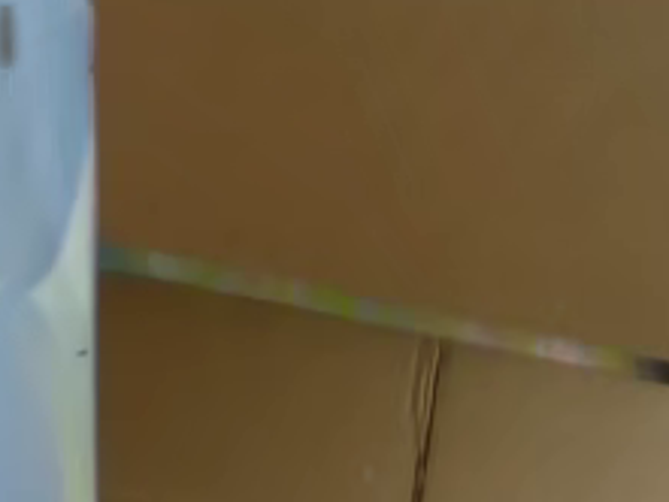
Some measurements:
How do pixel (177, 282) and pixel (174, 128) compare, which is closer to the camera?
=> That would be pixel (174, 128).
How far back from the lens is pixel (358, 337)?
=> I'd say 100.3 cm.
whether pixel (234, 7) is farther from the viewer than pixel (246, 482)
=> no
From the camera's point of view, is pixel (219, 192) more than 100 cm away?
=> no
